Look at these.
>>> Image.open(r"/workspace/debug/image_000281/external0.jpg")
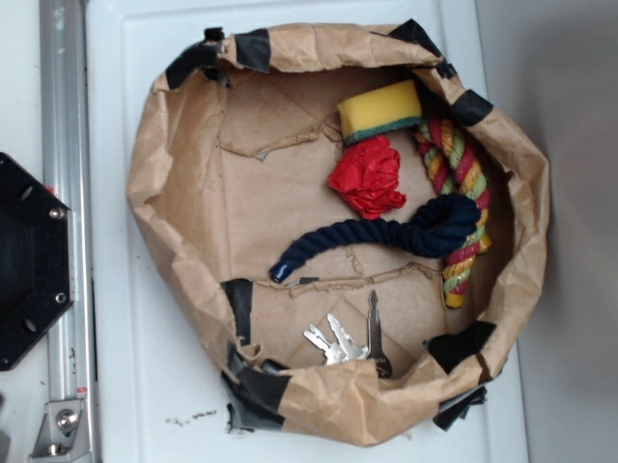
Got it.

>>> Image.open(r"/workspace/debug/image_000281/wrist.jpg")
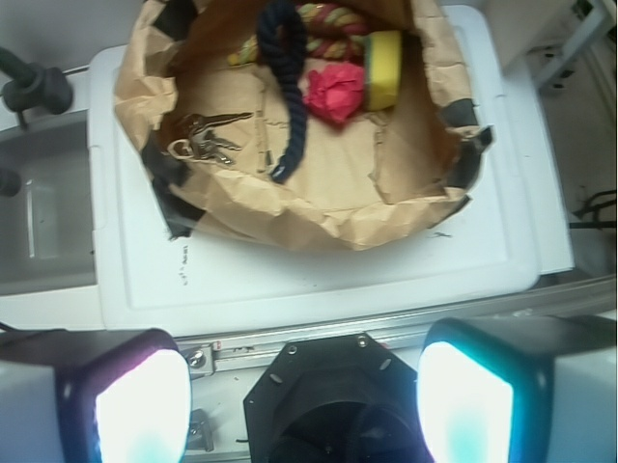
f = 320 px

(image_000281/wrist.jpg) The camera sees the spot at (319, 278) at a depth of 29.8 centimeters.
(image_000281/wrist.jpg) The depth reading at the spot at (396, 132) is 29.3 centimeters.
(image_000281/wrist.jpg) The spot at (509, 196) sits 29.4 centimeters from the camera.
